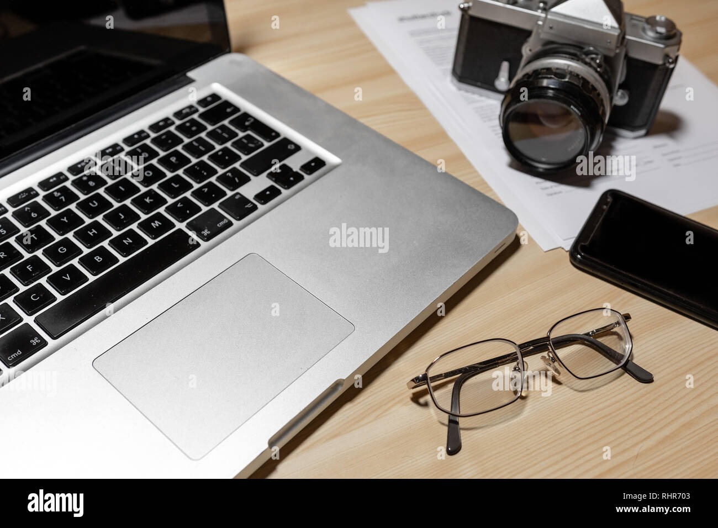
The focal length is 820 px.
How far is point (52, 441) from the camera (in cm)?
34.7
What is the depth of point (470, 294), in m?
0.43
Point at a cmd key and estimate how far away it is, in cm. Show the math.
Location: (209, 224)
Edges: (187, 228), (230, 220)
Size in the image = √((230 - 187)² + (228 - 220)²) = 44 px
True size ≈ 2.2 cm
Depth = focal length × true size / size in the image = 820 × 2.2 / 44 = 41.0 cm
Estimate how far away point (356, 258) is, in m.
0.41
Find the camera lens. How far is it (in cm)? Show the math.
Location: (555, 107)
Edges: (528, 167), (586, 49)
Size in the image = √((586 - 528)² + (167 - 49)²) = 131 px
True size ≈ 7.4 cm
Depth = focal length × true size / size in the image = 820 × 7.4 / 131 = 46.3 cm
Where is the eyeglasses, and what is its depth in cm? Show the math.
Location: (499, 388)
Edges: (411, 388), (628, 334)
Size in the image = √((628 - 411)² + (388 - 334)²) = 224 px
True size ≈ 11.0 cm
Depth = focal length × true size / size in the image = 820 × 11.0 / 224 = 40.3 cm
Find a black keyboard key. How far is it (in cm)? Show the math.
Location: (115, 284)
Edges: (42, 328), (189, 238)
Size in the image = √((189 - 42)² + (328 - 238)²) = 172 px
True size ≈ 8.2 cm
Depth = focal length × true size / size in the image = 820 × 8.2 / 172 = 39.1 cm
